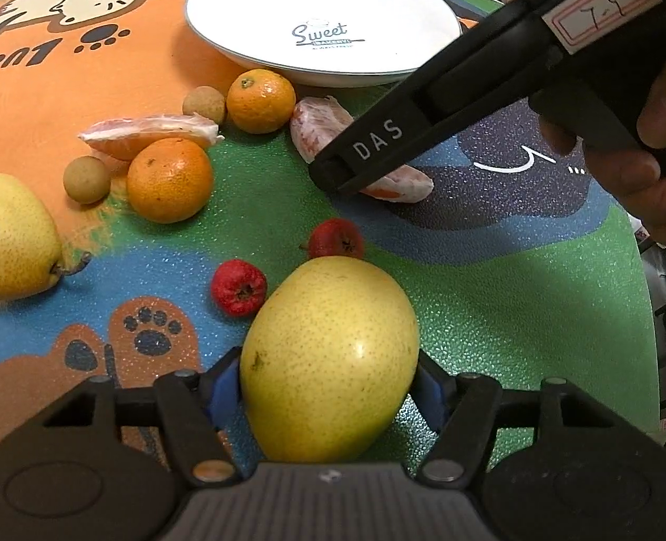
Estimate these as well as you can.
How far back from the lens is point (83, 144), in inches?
Depth: 8.0 inches.

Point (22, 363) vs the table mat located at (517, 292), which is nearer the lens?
Closer: point (22, 363)

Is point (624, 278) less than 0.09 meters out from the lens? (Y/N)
N.

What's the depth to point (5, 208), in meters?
Maybe 0.126 meters.

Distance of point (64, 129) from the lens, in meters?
About 0.208 meters.

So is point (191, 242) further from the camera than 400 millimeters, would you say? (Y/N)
N.

